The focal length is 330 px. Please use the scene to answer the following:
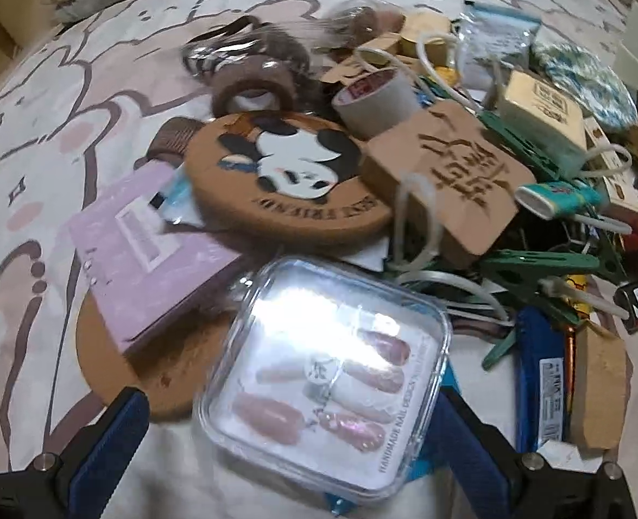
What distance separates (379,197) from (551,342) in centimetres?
9.6

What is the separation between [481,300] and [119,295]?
15.0 cm

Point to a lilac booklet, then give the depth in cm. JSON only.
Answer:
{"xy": [150, 254], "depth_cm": 12.8}

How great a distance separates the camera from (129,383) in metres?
0.119

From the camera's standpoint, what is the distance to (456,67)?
210 millimetres

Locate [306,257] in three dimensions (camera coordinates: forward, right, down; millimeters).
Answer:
(124, -5, -1)

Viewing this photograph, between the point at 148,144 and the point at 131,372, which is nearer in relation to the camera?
the point at 131,372

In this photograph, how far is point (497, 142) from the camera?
0.473 ft

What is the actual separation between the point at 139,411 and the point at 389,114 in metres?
0.166

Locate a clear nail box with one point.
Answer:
(323,379)

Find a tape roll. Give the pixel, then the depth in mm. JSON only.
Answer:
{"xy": [378, 99], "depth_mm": 151}

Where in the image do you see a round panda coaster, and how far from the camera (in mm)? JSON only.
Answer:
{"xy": [288, 177], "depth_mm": 130}

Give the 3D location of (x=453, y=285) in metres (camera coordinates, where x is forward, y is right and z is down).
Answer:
(0.118, 0.051, 0.009)

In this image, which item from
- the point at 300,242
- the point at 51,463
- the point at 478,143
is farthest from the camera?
the point at 478,143

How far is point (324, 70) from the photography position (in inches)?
9.41

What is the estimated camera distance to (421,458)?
0.342 ft

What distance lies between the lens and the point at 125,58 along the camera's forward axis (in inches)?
12.53

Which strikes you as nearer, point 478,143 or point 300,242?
point 300,242

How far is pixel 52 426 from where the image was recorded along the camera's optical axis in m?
0.114

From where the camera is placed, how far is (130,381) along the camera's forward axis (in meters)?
0.119

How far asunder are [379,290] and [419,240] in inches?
1.07

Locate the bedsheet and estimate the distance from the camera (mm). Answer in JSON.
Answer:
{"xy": [16, 193], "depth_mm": 212}
